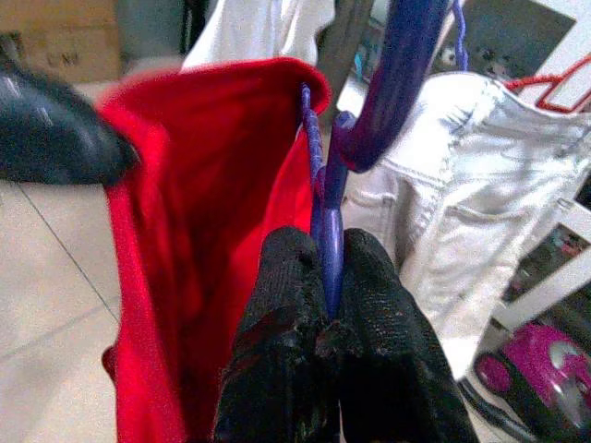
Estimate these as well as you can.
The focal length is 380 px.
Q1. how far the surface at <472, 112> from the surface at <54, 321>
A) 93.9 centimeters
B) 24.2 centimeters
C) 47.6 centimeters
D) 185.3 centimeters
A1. A

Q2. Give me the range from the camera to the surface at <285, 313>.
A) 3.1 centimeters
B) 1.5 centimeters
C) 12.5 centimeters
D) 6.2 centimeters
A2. D

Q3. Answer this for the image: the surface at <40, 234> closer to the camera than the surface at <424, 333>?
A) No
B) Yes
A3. A

